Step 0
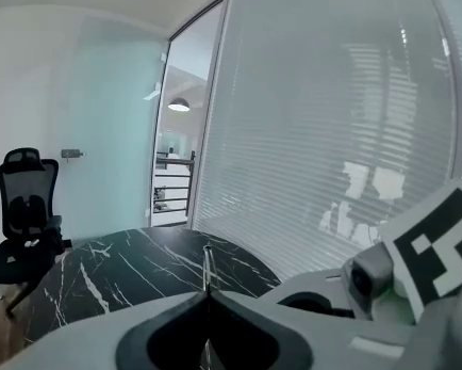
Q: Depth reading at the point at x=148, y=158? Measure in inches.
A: 65.0 inches
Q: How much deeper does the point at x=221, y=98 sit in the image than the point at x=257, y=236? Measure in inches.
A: 6.8 inches
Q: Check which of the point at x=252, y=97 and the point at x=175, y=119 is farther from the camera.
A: The point at x=175, y=119
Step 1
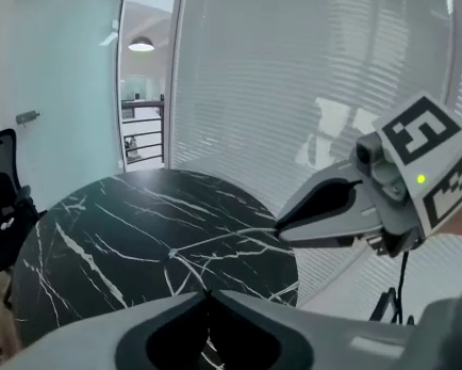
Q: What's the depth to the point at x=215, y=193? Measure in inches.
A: 24.8 inches
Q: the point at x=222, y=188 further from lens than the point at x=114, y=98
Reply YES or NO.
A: NO
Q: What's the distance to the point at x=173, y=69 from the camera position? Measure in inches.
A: 30.6 inches
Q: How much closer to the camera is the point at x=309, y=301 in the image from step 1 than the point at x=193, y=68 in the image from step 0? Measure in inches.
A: 52.7 inches
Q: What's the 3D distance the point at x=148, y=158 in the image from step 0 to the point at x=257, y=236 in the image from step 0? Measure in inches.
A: 58.4 inches
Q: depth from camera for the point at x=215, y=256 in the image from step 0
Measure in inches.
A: 24.1 inches
